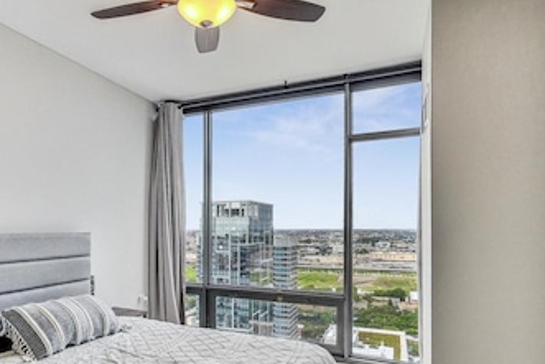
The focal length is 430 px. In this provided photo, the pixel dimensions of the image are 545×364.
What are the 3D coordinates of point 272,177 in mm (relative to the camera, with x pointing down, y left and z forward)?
(-28, 39, 4730)

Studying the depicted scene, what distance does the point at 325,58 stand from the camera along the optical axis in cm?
395

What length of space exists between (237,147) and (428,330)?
277cm

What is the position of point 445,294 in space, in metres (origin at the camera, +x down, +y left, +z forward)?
(0.70, -1.02, 2.77)

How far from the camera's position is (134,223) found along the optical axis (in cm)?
430

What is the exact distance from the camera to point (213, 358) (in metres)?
2.28

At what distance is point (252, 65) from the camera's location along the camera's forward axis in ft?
13.1

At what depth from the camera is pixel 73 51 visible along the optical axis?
342 centimetres

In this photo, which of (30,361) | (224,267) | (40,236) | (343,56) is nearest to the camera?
(30,361)

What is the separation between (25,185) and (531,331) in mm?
3399

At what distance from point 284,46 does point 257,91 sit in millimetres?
1089

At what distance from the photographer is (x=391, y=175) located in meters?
4.30

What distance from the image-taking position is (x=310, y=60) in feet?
13.0

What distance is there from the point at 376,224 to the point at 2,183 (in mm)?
3270

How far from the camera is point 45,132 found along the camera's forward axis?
3.20m

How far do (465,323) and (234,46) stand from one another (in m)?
2.57

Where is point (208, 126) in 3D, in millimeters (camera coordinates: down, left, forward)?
(-621, 776, 4993)

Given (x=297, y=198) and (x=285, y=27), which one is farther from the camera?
(x=297, y=198)

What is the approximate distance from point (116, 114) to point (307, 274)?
2517mm

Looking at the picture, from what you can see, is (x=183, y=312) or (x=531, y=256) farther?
(x=183, y=312)

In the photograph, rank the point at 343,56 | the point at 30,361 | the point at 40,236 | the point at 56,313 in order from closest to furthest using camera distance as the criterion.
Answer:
the point at 30,361 < the point at 56,313 < the point at 40,236 < the point at 343,56

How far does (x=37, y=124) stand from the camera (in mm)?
3131
